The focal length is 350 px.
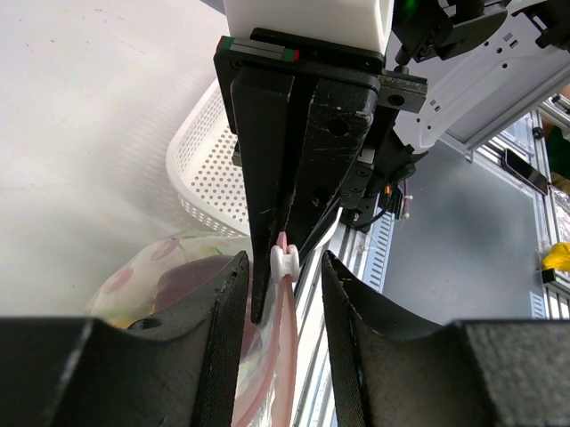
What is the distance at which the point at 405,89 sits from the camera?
0.430 ft

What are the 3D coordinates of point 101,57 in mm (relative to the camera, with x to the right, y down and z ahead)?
(-297, -253, 548)

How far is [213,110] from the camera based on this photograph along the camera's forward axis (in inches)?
20.76

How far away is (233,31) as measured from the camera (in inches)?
5.15

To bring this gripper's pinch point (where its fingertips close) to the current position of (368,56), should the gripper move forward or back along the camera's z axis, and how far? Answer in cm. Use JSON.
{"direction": "back", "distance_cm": 2.6}

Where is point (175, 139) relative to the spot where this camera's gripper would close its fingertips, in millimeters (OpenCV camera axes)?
(-137, -113, 280)

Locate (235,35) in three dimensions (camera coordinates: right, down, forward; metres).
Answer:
(-0.020, -0.069, 0.132)

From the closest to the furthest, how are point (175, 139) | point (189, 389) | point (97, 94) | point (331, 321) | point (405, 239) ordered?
point (189, 389) < point (331, 321) < point (175, 139) < point (97, 94) < point (405, 239)

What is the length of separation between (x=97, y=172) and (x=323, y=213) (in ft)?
1.362

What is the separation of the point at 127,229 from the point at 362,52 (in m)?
0.404

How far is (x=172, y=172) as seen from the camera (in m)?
0.410

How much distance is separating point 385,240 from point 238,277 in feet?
1.724

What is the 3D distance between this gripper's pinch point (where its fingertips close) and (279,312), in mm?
26

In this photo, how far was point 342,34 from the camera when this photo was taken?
12.3 cm

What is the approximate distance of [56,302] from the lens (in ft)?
1.247

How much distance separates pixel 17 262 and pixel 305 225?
38.3cm

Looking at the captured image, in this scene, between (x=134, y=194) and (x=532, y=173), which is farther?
(x=532, y=173)

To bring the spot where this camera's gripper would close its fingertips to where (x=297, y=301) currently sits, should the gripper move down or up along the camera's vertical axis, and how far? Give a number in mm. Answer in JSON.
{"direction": "down", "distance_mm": 103}

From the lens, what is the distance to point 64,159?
1.488 ft

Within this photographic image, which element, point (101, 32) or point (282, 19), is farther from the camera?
point (101, 32)

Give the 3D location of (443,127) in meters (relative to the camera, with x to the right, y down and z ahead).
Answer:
(0.212, -0.121, 0.471)

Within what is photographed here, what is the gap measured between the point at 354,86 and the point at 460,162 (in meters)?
0.786

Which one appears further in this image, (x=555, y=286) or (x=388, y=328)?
(x=555, y=286)

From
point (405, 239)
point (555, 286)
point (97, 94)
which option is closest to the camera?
point (97, 94)

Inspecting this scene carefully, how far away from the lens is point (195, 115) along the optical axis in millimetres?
458

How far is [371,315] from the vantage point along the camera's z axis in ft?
0.271

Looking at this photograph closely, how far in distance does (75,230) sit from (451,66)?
20.65 inches
